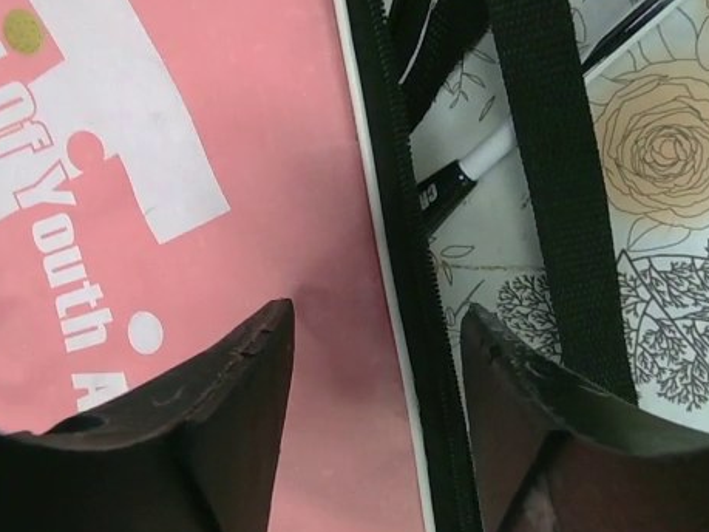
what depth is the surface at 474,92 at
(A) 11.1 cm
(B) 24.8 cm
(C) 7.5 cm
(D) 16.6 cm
(D) 16.6 cm
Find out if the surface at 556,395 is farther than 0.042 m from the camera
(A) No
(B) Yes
(B) Yes
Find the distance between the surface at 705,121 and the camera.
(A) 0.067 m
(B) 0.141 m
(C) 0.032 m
(B) 0.141 m
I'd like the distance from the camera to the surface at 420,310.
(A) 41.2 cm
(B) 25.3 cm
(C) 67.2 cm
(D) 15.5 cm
(D) 15.5 cm
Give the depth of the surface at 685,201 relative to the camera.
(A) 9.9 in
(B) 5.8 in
(B) 5.8 in
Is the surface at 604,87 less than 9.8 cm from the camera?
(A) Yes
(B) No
(B) No
